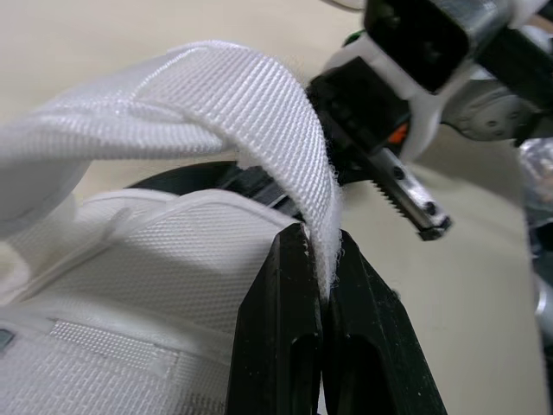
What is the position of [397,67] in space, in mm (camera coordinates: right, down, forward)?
(47, -56, 133)

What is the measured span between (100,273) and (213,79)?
0.068 meters

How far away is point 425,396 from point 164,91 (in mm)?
69

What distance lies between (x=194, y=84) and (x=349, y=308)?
0.052 metres

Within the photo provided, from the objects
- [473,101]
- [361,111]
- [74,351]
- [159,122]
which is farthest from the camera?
[473,101]

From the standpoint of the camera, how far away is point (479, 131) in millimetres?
214

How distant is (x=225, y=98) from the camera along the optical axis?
6.6 cm

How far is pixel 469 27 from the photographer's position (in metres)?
0.093

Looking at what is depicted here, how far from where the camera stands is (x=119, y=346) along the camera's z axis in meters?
0.087

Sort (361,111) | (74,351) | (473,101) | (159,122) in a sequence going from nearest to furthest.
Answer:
(159,122) < (74,351) < (361,111) < (473,101)

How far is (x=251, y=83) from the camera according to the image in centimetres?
7.2

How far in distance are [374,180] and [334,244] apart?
8.1cm

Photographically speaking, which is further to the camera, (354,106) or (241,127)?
(354,106)

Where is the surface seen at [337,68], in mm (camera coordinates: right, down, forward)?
(25, -59, 143)

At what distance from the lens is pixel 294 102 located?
3.00 inches

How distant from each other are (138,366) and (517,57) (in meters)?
0.141

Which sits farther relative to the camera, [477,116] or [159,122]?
[477,116]

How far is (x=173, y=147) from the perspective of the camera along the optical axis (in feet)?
0.198

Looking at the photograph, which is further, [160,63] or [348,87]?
[348,87]

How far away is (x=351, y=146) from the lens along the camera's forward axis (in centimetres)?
14.2

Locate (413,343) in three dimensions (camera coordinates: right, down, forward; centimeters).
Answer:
(2.4, 2.4, 6.0)

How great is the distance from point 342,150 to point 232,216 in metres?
0.063

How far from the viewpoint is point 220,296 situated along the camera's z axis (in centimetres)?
9.5
